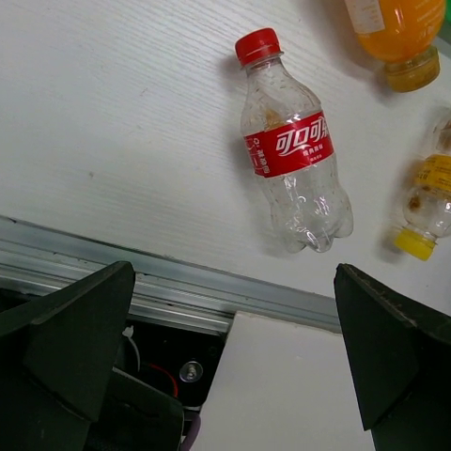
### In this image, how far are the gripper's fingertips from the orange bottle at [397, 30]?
Something like 219 mm.

